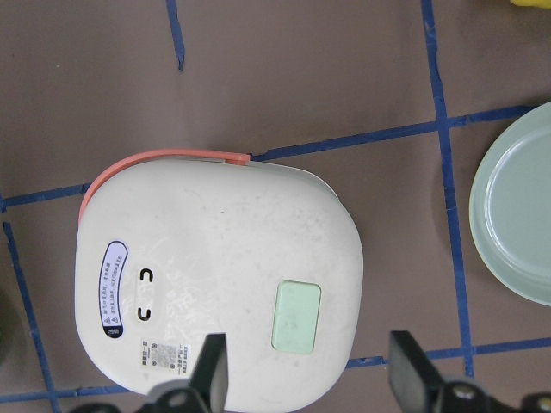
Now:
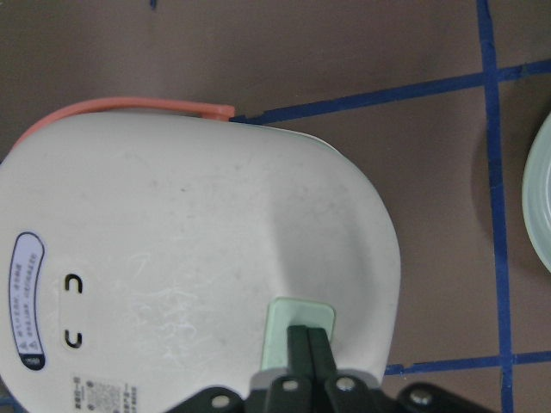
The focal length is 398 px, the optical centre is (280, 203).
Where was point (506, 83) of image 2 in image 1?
[455, 128]
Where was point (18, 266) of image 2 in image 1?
[108, 264]
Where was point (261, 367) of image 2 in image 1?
[273, 328]
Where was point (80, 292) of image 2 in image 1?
[151, 281]
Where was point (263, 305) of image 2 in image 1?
[274, 287]
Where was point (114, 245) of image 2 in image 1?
[175, 248]
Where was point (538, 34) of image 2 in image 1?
[477, 92]
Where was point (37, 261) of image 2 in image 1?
[122, 261]
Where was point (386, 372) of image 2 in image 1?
[370, 362]
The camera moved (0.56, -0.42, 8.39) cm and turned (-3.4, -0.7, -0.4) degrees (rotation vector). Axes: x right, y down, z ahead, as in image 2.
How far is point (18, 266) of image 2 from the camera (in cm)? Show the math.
Match in image 1: (108, 264)
Lens distortion: small
Without the rotation = (108, 264) rotated by (3.4, 0.7, 0.4) degrees = (115, 239)
Parallax in x = 115 - 18 = 97 px
Pixels from centre = 115 - 280 = -165 px
Depth = (focal length × move right - pixels from centre × move ahead) / parallax = (398 × 0.56 - (-165) × 8.39) / 97 = (222.88 - (-1384.35)) / 97 = 1607.23 / 97 = 16.6 cm
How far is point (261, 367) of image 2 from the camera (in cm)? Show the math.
Match in image 1: (273, 328)
Lens distortion: small
Without the rotation = (273, 328) rotated by (3.4, 0.7, 0.4) degrees = (277, 302)
Parallax in y = 302 - 367 = -65 px
Pixels from centre = 302 - 203 = 99 px
Depth = (focal length × move down - pixels from centre × move ahead) / parallax = (398 × (-0.42) - 99 × 8.39) / (-65) = (-167.16 - 830.61) / (-65) = -997.77 / (-65) = 15.4 cm
